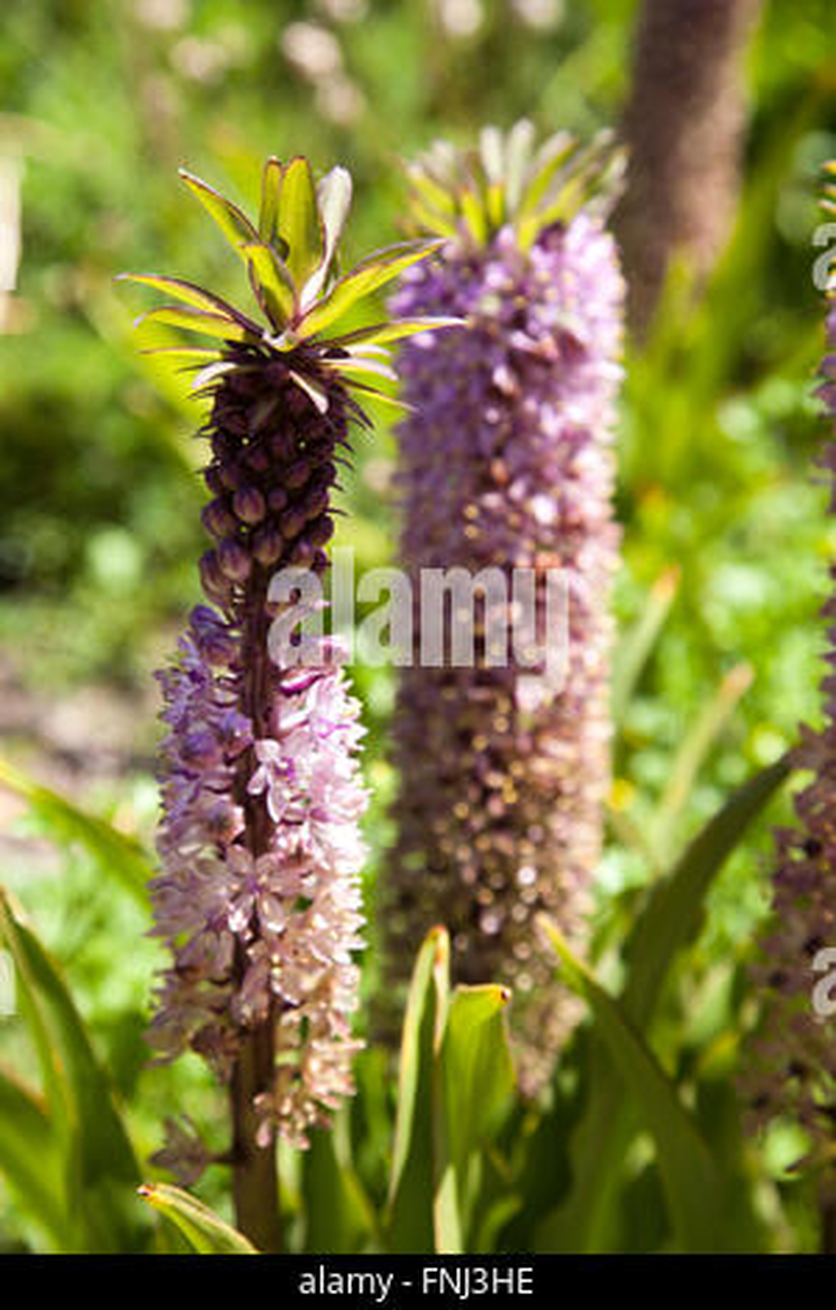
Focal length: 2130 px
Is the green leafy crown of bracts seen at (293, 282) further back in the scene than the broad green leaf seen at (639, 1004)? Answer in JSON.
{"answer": false}
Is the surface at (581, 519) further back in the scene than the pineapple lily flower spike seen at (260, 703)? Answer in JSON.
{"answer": true}
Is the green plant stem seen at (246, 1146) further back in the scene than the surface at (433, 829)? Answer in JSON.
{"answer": false}
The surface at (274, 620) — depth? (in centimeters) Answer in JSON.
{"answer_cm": 56.9}
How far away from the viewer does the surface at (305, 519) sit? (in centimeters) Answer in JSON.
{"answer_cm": 55.8}
